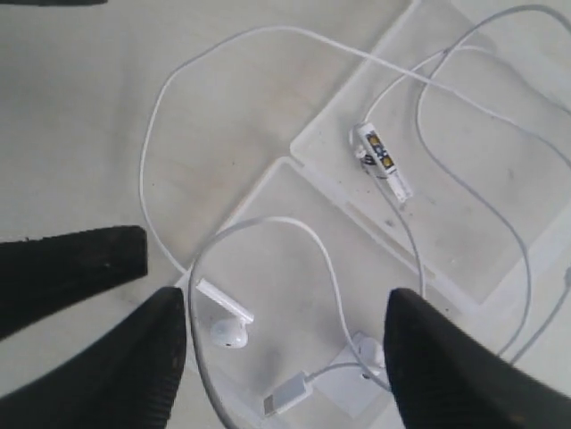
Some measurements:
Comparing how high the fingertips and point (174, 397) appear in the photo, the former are higher.
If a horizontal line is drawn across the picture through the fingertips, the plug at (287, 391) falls below it.
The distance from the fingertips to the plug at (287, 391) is 79 mm.
